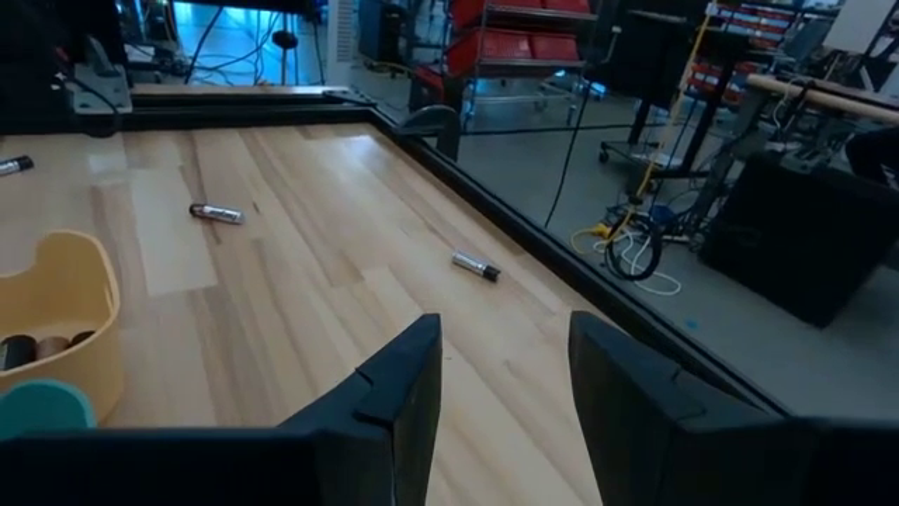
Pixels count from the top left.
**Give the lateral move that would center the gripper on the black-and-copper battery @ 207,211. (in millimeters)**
Left by 214 mm.

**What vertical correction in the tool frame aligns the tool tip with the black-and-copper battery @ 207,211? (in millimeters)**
Down by 43 mm.

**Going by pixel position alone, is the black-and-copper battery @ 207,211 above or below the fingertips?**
Above.

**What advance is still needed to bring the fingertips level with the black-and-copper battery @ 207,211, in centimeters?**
27.1 cm.

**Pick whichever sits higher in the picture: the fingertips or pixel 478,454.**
The fingertips.

